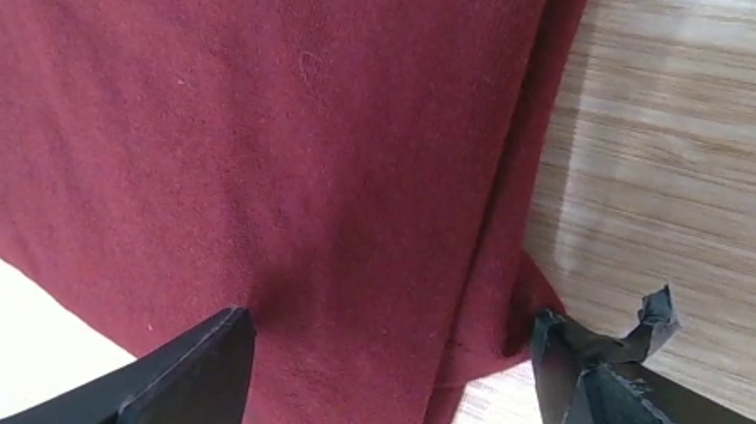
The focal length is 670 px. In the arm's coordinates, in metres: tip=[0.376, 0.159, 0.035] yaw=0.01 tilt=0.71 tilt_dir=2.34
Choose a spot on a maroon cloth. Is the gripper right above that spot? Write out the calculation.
Maroon cloth: at (197, 76)
Spot straight below the gripper: (390, 328)
Error right in the image ≈ -0.043 m
Error up in the image ≈ 0.053 m
Image right, in the arm's axes = (cos(yaw), sin(yaw)) = (cos(0.01), sin(0.01)) = (1.000, 0.010)
Image up, in the arm's axes = (-sin(yaw), cos(yaw)) = (-0.010, 1.000)
Move = error right × image right + error up × image up = -0.043 × (1.000, 0.010) + 0.053 × (-0.010, 1.000) = (-0.044, 0.053) m
Target = tip + move = (0.376, 0.159) + (-0.044, 0.053) = (0.332, 0.212) m
Distance to move = √((-0.044)² + 0.053²) = 0.069 m
Lined up (within 0.02 m)? 0.069 ≥ 0.02, so no
